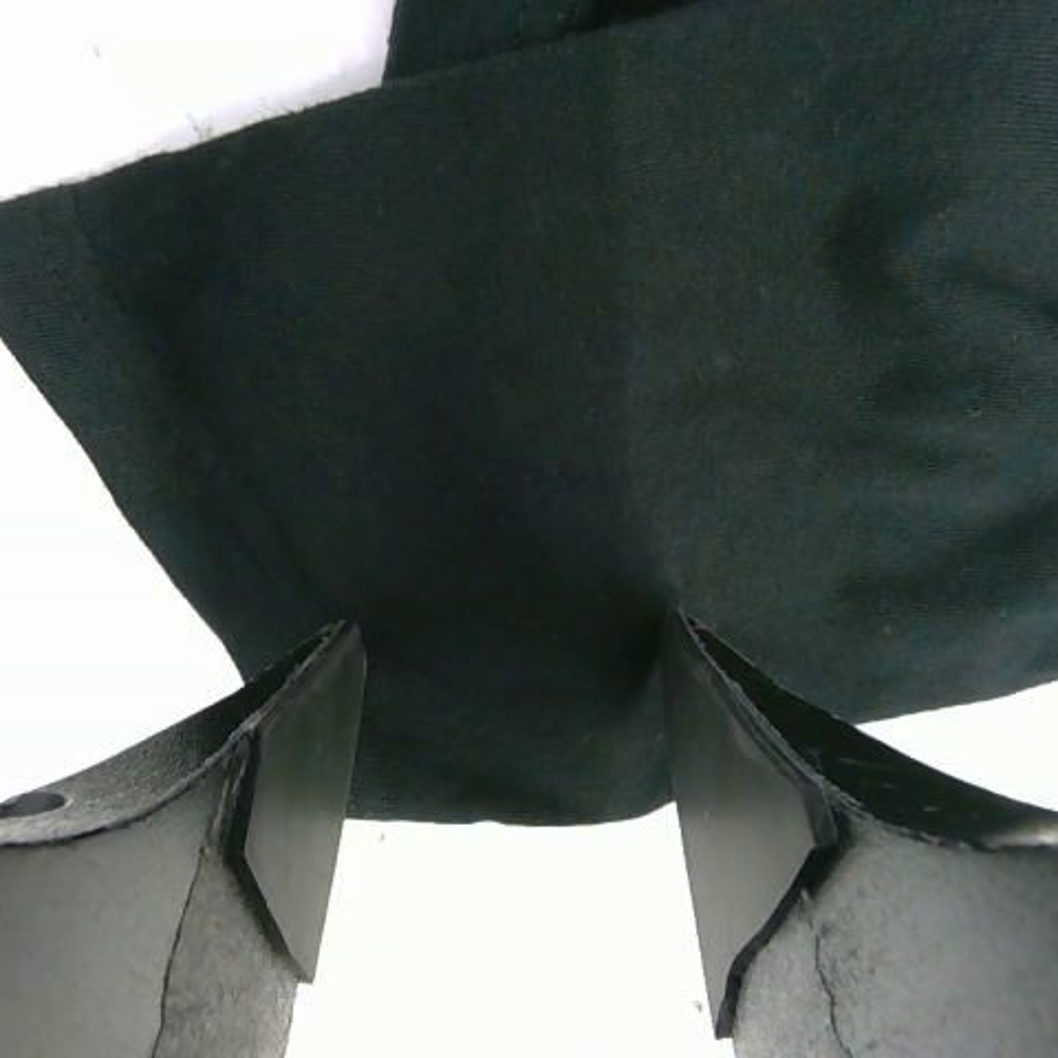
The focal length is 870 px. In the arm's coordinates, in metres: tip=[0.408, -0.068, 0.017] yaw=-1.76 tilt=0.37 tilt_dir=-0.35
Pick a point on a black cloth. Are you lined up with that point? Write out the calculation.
Black cloth: pixel (785, 320)
Going straight down, the gripper lands at: (507, 640)
Error right in the image ≈ 0.040 m
Error up in the image ≈ 0.056 m
Image right, in the arm's axes = (cos(yaw), sin(yaw)) = (cos(-1.76), sin(-1.76)) = (-0.188, -0.982)
Image up, in the arm's axes = (-sin(yaw), cos(yaw)) = (0.982, -0.188)
Move = error right × image right + error up × image up = 0.040 × (-0.188, -0.982) + 0.056 × (0.982, -0.188) = (0.047, -0.050) m
Target = tip + move = (0.408, -0.068) + (0.047, -0.050) = (0.455, -0.118) m
Distance to move = √(0.047² + (-0.050)²) = 0.069 m
Lined up (within 0.02 m)? 0.069 ≥ 0.02, so no
